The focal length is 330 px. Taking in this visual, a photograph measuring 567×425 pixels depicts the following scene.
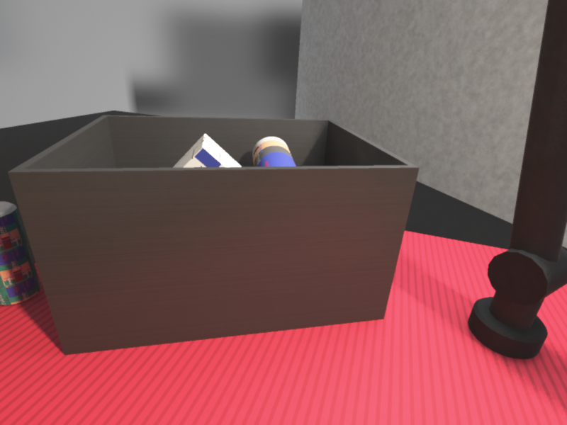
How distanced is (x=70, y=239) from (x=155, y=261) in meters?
0.082

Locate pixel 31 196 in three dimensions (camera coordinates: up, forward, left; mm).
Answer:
(14, 302, 228)

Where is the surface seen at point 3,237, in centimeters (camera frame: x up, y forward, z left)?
(-3.1, 41.2, 34.6)

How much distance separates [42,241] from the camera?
1.055 ft

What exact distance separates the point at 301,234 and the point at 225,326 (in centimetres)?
15.2

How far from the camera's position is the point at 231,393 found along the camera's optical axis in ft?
1.151

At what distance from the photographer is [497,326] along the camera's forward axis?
0.414 m

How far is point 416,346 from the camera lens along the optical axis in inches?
16.67

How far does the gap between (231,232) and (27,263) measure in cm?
30.4

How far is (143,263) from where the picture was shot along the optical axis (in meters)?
0.353

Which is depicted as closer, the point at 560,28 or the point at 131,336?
the point at 560,28

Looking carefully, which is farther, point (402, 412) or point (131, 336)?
point (131, 336)

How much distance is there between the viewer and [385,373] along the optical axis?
38.3 cm

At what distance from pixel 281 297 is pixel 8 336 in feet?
1.091

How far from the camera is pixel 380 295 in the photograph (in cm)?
44.4

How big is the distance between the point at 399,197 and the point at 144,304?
1.029 ft

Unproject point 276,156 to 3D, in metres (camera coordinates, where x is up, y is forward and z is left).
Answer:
(0.085, 0.511, 0.010)

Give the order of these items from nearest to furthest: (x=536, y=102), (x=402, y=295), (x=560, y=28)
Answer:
(x=560, y=28), (x=536, y=102), (x=402, y=295)

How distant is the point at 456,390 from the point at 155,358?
0.340 m

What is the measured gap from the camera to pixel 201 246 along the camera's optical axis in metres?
0.358

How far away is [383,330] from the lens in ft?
1.460

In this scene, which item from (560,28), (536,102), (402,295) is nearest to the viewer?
(560,28)

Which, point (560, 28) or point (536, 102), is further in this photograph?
point (536, 102)
